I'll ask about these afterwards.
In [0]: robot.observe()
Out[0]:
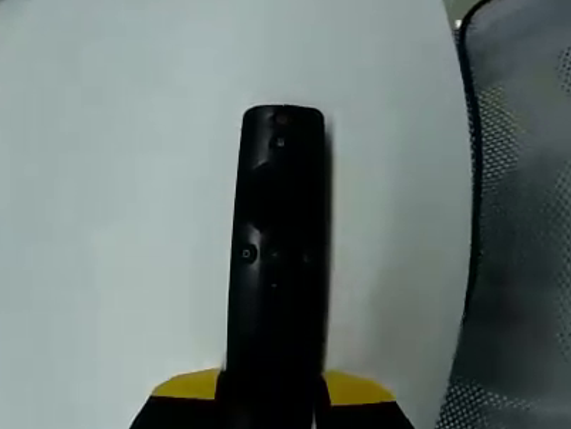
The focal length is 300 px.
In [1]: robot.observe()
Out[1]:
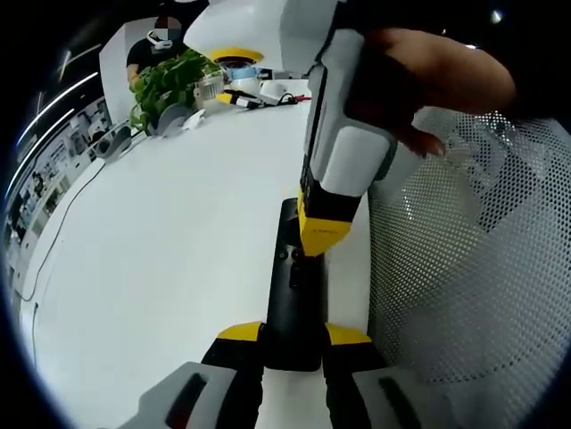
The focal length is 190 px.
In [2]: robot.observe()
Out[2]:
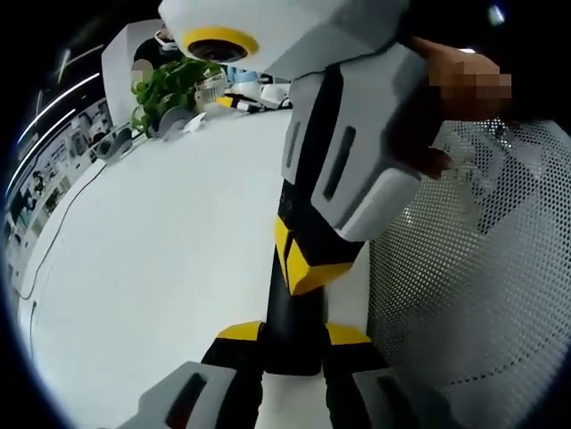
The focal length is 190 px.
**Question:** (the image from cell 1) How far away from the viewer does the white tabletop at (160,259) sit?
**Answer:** 15.7 centimeters

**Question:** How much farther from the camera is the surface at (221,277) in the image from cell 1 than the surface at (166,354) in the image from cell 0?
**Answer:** 2.5 centimeters

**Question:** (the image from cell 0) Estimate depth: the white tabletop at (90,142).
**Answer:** 14.5 centimeters

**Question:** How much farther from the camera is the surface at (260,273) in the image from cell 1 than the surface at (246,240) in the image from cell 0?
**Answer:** 4.1 centimeters

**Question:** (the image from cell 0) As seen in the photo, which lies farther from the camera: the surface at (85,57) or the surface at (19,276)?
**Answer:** the surface at (85,57)

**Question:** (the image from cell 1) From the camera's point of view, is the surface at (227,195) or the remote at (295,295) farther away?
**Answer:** the surface at (227,195)

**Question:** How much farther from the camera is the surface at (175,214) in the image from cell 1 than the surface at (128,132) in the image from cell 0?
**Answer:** 5.1 centimeters

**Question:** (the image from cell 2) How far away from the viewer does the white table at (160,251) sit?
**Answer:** 16.5 centimeters

